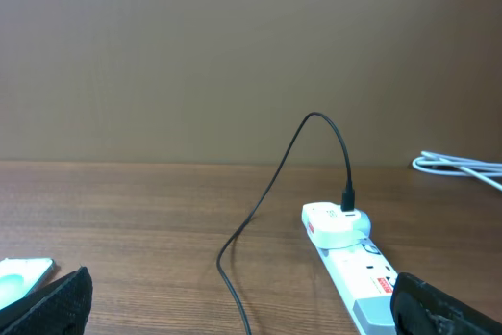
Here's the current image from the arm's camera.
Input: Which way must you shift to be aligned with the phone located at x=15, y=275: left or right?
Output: Left.
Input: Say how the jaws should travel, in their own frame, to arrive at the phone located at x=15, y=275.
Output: 255 mm left, 178 mm down and 193 mm forward.
